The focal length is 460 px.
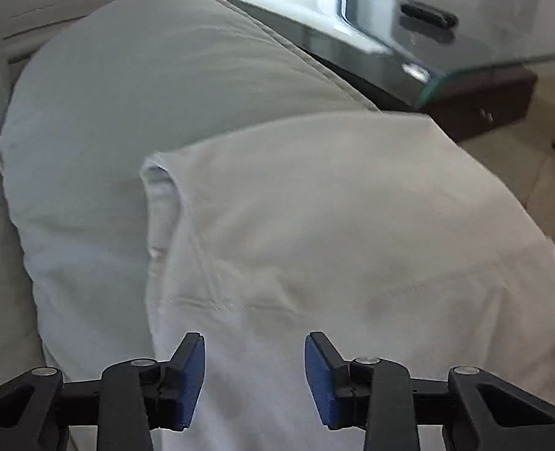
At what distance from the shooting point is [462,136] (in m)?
0.643

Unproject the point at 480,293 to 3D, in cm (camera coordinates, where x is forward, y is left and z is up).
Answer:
(20.7, -10.1, -3.3)

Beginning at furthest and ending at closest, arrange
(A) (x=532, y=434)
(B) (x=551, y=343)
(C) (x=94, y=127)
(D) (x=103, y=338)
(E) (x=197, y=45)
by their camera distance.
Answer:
(E) (x=197, y=45)
(C) (x=94, y=127)
(D) (x=103, y=338)
(B) (x=551, y=343)
(A) (x=532, y=434)

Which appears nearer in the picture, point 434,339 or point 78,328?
point 434,339

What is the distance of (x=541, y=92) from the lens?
28.13 inches

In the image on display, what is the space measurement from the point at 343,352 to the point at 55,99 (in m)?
0.381

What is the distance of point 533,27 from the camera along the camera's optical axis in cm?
138.9

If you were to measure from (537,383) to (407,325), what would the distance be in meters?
0.070

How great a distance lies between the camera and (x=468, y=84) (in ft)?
1.850

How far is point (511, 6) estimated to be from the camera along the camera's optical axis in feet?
4.037

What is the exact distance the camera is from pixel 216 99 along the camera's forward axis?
0.345 meters

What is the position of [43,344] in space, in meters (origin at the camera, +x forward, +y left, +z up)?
(0.270, 0.158, -0.080)

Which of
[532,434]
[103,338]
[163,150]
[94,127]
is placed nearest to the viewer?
[532,434]

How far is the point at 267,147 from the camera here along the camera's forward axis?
11.13 inches

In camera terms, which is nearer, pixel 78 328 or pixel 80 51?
pixel 78 328

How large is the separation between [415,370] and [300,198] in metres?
0.112

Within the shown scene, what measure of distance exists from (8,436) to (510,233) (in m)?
0.250

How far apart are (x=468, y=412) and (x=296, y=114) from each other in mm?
278

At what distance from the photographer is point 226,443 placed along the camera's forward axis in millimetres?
178

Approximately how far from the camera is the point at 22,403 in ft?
0.260

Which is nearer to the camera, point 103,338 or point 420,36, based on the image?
point 103,338

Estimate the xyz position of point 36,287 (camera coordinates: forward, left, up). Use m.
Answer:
(0.306, 0.183, -0.047)

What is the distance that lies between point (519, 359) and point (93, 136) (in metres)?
0.342
